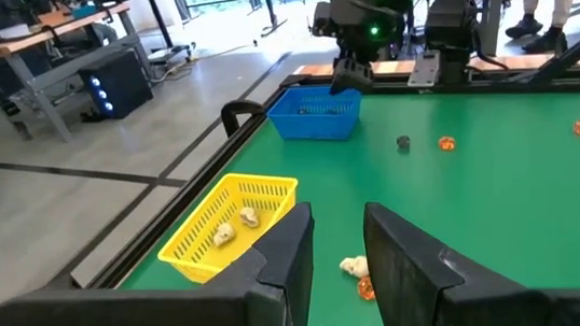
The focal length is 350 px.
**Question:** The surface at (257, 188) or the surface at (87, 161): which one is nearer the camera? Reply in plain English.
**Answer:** It's the surface at (257, 188).

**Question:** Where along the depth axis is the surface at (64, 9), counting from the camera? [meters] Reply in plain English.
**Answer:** I'd estimate 3.07 meters.

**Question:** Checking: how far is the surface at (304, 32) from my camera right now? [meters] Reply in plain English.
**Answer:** 3.95 meters.

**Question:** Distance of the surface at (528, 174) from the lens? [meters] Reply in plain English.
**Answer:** It's 0.44 meters away.

